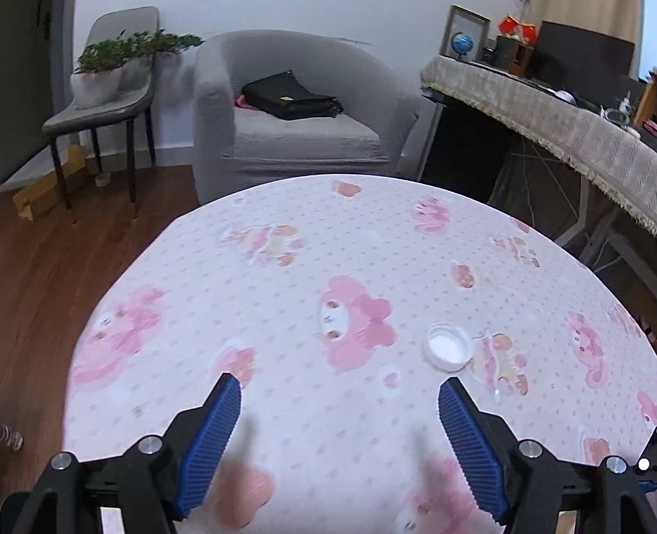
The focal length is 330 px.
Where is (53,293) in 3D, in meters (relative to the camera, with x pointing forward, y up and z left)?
(0.772, -0.062, 0.866)

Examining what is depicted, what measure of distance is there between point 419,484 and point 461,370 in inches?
3.00

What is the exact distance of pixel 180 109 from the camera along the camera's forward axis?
1314 mm

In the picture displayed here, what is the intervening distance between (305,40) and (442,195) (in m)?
1.220

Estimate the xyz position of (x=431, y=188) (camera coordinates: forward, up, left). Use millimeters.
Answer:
(373, 95, -121)

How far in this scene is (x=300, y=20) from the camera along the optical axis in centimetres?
116.6

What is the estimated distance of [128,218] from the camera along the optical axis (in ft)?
3.630

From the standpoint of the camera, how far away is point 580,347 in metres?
0.205

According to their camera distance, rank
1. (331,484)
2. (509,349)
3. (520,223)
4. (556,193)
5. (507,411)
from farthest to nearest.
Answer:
(556,193), (520,223), (509,349), (507,411), (331,484)

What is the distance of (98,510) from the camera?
0.170 feet

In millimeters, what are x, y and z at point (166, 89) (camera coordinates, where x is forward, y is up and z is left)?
(1232, 830, 741)

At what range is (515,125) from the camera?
0.939 meters

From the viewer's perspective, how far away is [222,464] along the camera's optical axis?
11.9 cm

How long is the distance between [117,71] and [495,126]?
165.7 cm

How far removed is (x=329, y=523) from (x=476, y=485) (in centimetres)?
7.1

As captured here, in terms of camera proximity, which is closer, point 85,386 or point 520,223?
point 85,386

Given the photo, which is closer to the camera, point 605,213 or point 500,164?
point 605,213

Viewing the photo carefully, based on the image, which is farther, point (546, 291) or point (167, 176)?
point (167, 176)

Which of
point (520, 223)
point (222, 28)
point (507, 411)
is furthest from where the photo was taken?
point (222, 28)

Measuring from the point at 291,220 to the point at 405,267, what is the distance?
0.099m

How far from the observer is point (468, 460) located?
7.8 cm

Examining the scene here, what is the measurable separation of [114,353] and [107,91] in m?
1.258

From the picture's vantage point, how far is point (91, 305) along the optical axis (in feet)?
2.542
